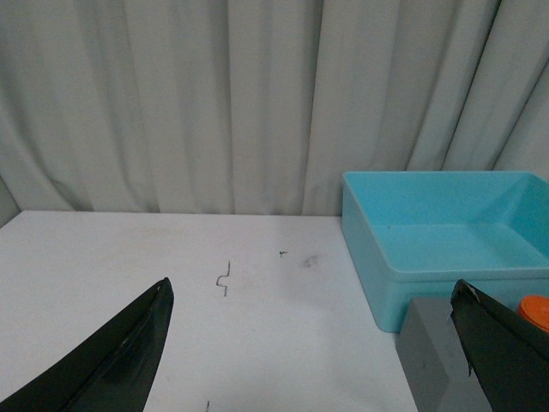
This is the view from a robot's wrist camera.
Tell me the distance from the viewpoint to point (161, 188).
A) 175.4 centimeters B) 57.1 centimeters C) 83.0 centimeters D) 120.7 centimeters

B) 57.1 centimeters

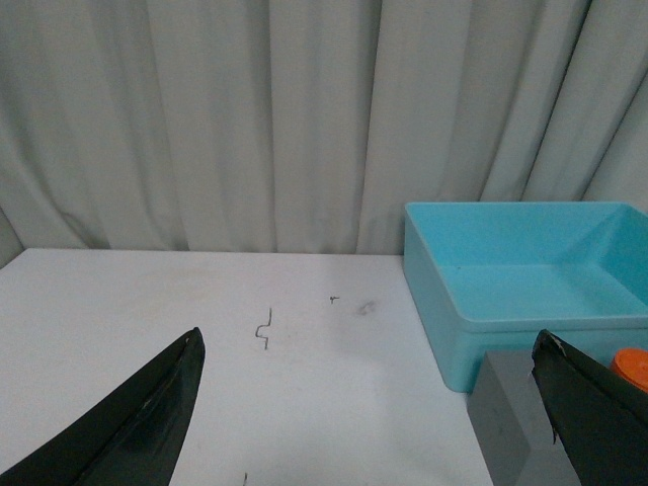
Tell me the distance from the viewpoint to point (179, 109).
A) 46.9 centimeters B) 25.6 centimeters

A) 46.9 centimeters

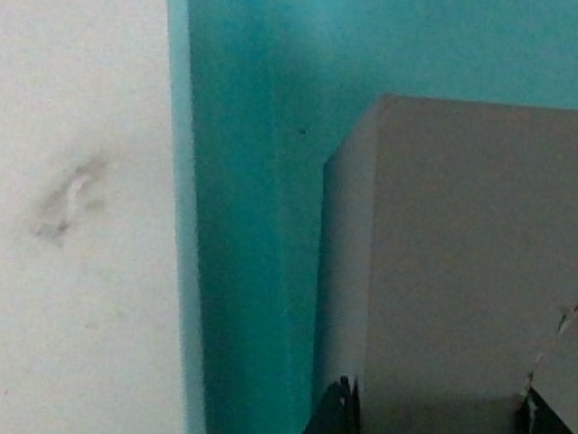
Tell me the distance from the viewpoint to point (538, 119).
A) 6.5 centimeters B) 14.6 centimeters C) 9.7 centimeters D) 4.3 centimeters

C) 9.7 centimeters

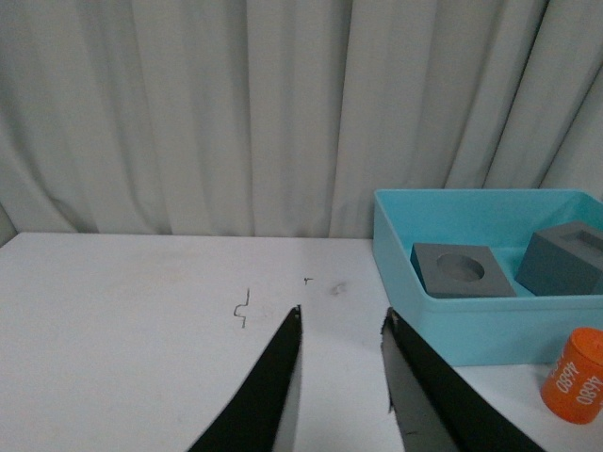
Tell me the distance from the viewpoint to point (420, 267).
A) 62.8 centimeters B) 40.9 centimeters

B) 40.9 centimeters

